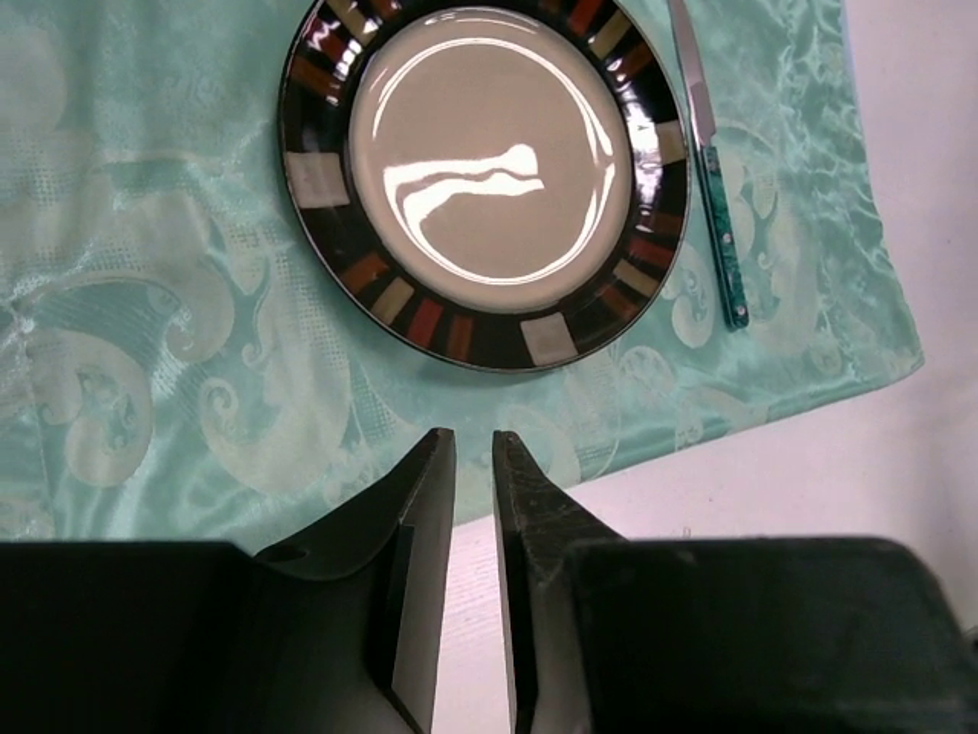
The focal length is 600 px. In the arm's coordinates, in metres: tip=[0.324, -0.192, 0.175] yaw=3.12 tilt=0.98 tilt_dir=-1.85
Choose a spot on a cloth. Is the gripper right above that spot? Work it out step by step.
Cloth: at (199, 389)
Spot straight below the gripper: (370, 420)
Gap right in the picture ≈ -0.077 m
Gap up in the picture ≈ 0.015 m
Picture right, in the arm's axes = (cos(yaw), sin(yaw)) = (cos(3.12), sin(3.12)) = (-1.000, 0.022)
Picture up, in the arm's axes = (-sin(yaw), cos(yaw)) = (-0.022, -1.000)
Move = gap right · picture right + gap up · picture up = -0.077 · (-1.000, 0.022) + 0.015 · (-0.022, -1.000) = (0.077, -0.017) m
Goal = tip + move = (0.324, -0.192) + (0.077, -0.017) = (0.401, -0.209) m
Length of the move = √(0.077² + (-0.017)²) = 0.079 m
Lined up (within 0.02 m)? 0.079 ≥ 0.02, so no
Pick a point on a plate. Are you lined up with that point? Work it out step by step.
Plate: at (483, 156)
Spot straight below the gripper: (370, 420)
Gap right in the picture ≈ 0.056 m
Gap up in the picture ≈ 0.137 m
Picture right, in the arm's axes = (cos(yaw), sin(yaw)) = (cos(3.12), sin(3.12)) = (-1.000, 0.022)
Picture up, in the arm's axes = (-sin(yaw), cos(yaw)) = (-0.022, -1.000)
Move = gap right · picture right + gap up · picture up = 0.056 · (-1.000, 0.022) + 0.137 · (-0.022, -1.000) = (-0.059, -0.136) m
Goal = tip + move = (0.324, -0.192) + (-0.059, -0.136) = (0.265, -0.328) m
Length of the move = √((-0.059)² + (-0.136)²) = 0.148 m
Lined up (within 0.02 m)? 0.148 ≥ 0.02, so no
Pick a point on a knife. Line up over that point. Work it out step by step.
Knife: at (691, 64)
Spot straight below the gripper: (370, 420)
Gap right in the picture ≈ 0.194 m
Gap up in the picture ≈ 0.216 m
Picture right, in the arm's axes = (cos(yaw), sin(yaw)) = (cos(3.12), sin(3.12)) = (-1.000, 0.022)
Picture up, in the arm's axes = (-sin(yaw), cos(yaw)) = (-0.022, -1.000)
Move = gap right · picture right + gap up · picture up = 0.194 · (-1.000, 0.022) + 0.216 · (-0.022, -1.000) = (-0.199, -0.212) m
Goal = tip + move = (0.324, -0.192) + (-0.199, -0.212) = (0.125, -0.404) m
Length of the move = √((-0.199)² + (-0.212)²) = 0.291 m
Already lined up (within 0.02 m)? 0.291 ≥ 0.02, so no
